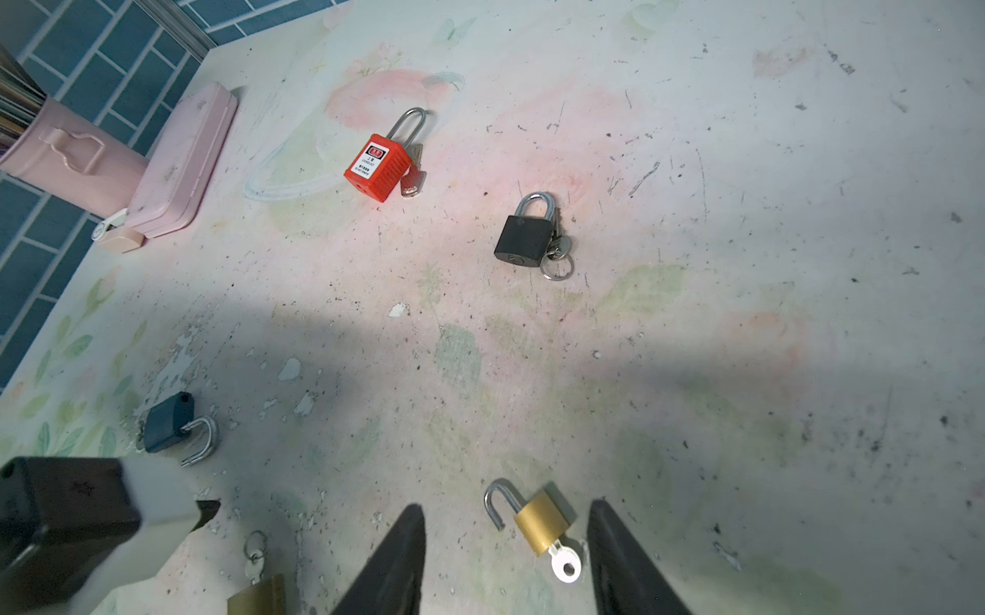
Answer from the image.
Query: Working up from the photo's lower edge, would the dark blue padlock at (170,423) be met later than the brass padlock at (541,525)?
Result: yes
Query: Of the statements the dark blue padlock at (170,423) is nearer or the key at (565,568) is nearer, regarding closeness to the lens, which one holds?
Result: the key is nearer
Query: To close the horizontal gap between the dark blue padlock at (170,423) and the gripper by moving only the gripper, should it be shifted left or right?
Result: left
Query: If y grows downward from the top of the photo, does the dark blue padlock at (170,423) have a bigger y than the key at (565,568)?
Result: no
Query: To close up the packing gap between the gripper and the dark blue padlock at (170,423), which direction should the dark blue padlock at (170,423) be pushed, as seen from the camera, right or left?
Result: right
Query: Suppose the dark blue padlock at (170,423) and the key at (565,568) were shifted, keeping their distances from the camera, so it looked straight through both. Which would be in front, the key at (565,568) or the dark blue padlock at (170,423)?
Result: the key
